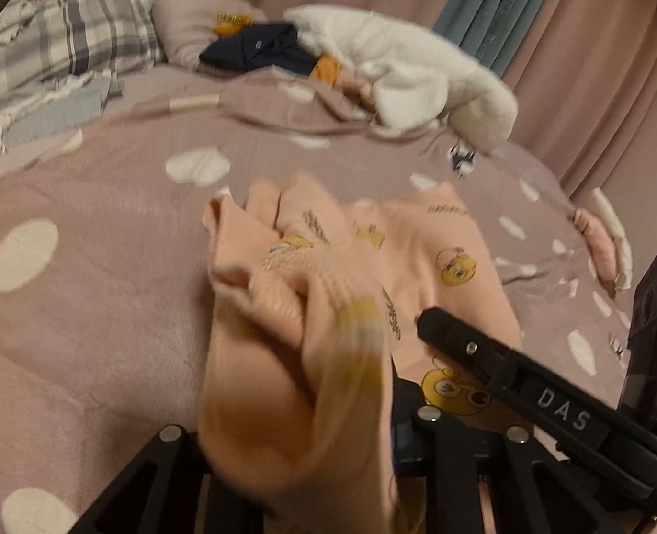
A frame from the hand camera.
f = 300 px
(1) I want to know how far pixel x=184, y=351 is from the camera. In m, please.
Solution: It's roughly 0.134 meters from the lens.
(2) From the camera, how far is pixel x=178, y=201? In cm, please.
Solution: Around 20.8 centimeters.
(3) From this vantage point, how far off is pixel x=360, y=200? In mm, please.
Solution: Somewhere near 310 millimeters.
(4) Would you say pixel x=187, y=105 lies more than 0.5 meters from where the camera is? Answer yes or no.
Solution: no
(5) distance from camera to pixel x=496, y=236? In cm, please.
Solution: About 40.1 centimeters from the camera.
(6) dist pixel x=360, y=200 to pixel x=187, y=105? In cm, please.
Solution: Somewhere around 25.8 centimeters.
